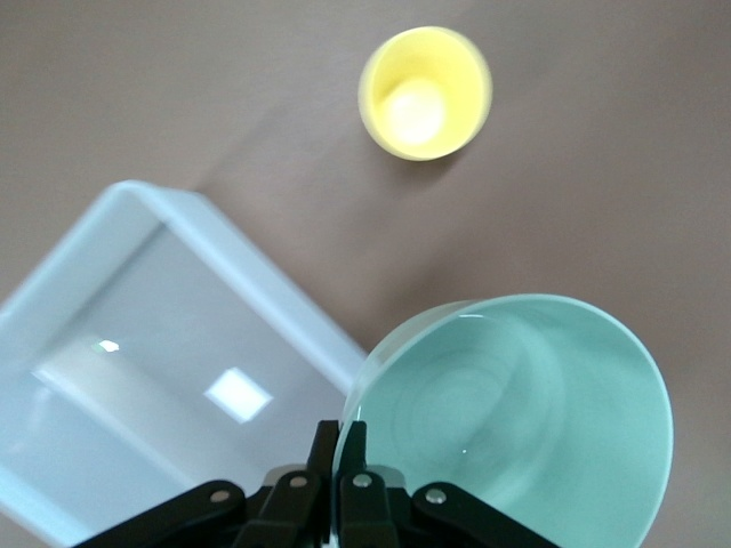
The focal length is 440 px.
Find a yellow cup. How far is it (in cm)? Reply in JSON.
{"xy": [425, 94], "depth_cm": 34.6}
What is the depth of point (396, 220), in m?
0.371
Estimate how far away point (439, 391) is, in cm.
20.0
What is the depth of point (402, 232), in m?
0.373
